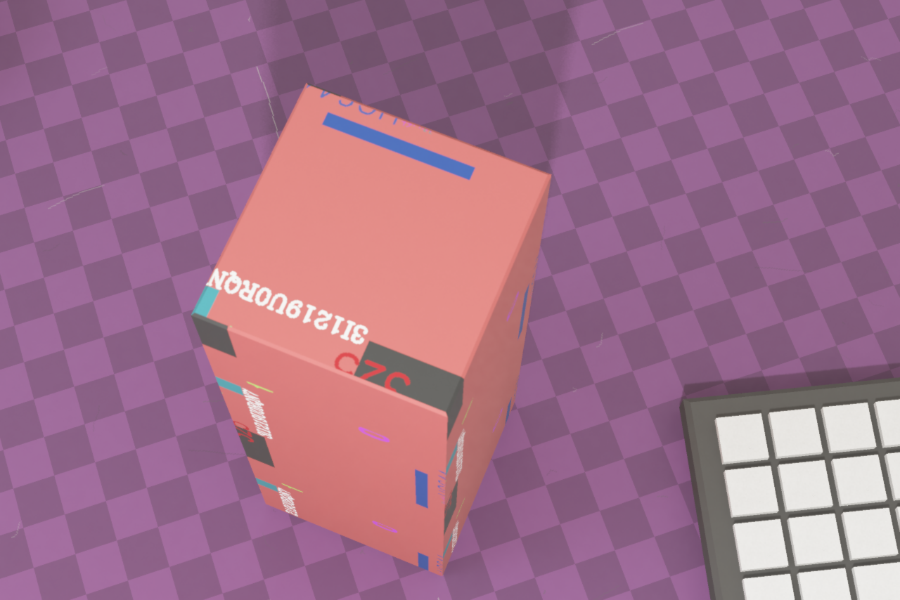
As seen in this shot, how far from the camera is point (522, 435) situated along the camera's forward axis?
0.597 m

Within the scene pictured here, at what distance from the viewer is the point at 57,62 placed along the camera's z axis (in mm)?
647

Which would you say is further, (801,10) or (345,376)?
(801,10)

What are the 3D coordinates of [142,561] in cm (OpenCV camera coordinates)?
(-10.7, 9.1, 57.9)

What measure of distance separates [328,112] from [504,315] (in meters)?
0.070

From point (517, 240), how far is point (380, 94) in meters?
0.247

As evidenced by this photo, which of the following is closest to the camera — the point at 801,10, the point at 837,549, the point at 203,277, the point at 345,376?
the point at 345,376

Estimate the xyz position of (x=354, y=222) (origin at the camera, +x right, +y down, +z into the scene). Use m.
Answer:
(-0.024, -0.019, 0.411)

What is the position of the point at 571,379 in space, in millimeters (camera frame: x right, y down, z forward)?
(44, 29, 604)

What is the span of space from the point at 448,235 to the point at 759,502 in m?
0.212

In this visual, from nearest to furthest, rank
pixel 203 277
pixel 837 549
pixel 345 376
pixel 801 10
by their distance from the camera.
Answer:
pixel 345 376
pixel 837 549
pixel 203 277
pixel 801 10

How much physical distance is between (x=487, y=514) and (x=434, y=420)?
0.628 ft

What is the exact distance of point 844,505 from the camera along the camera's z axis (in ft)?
1.884

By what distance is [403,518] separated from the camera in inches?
20.34

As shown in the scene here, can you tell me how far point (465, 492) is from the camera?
0.535 metres

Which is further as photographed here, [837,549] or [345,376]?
[837,549]

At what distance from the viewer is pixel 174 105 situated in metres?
0.642

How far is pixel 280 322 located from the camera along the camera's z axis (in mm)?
402

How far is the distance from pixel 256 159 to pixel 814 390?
225mm

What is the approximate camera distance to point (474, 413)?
1.514 feet

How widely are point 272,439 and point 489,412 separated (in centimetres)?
6.7

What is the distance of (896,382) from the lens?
1.937 feet
